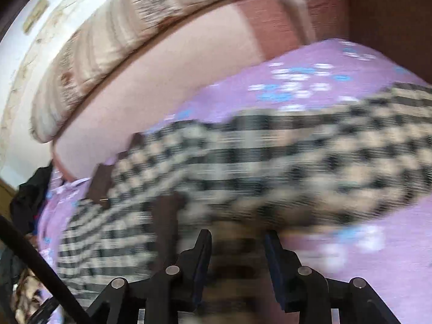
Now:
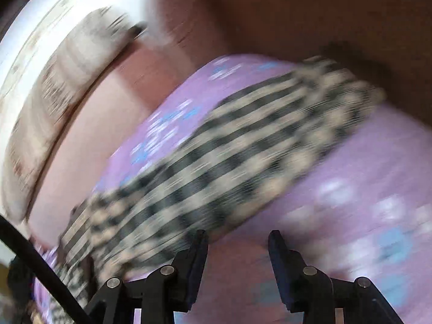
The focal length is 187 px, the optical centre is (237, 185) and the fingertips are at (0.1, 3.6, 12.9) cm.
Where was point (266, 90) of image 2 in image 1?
[425, 95]
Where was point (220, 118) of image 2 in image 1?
[404, 99]
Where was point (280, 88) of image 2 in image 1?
out of view
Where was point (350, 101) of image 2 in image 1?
out of view
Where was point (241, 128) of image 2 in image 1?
[418, 117]
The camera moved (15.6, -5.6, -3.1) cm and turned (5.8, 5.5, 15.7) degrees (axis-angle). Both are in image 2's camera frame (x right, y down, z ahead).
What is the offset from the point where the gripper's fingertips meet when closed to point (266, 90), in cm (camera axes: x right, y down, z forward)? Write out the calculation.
Match in image 1: (425, 95)
Lens distortion: too large to triangulate
Depth by eye: about 18.8 cm
Right of the camera: about 3.2 cm
Down from the camera: about -10.6 cm
From the fingertips = (right, down, depth) - fingertips = (3.2, -10.6, 18.8) - (0.1, 3.6, 12.9) = (3.1, -14.2, 5.9) cm
Between the fingers? no
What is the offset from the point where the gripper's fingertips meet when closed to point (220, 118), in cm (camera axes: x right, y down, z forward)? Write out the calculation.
Match in image 1: (404, 99)
Lens distortion: too large to triangulate
Depth by eye: about 18.2 cm
Right of the camera: about -1.7 cm
Down from the camera: about -6.8 cm
From the fingertips = (right, down, depth) - fingertips = (-1.7, -6.8, 18.2) - (0.1, 3.6, 12.9) = (-1.8, -10.4, 5.3) cm
Between the fingers? no
